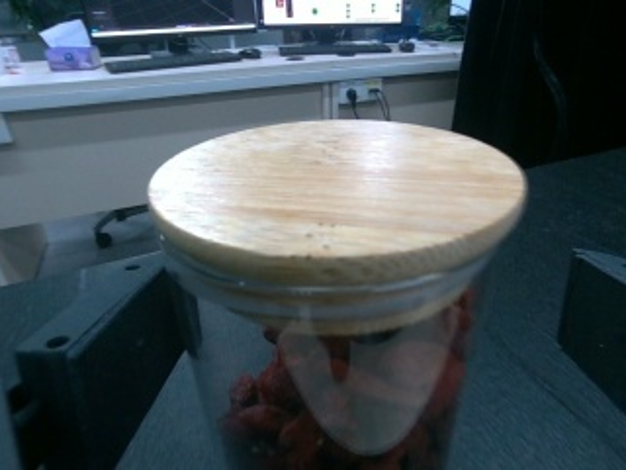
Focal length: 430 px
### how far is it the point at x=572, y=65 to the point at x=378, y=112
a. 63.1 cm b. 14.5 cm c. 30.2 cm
a

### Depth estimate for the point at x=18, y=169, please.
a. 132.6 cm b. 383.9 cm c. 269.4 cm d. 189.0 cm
a

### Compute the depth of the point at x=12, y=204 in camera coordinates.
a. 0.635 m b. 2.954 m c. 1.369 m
c

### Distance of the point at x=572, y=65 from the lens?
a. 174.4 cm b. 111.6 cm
b

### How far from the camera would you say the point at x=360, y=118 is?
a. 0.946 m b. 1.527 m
b

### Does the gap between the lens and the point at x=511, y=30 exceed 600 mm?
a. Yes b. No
a

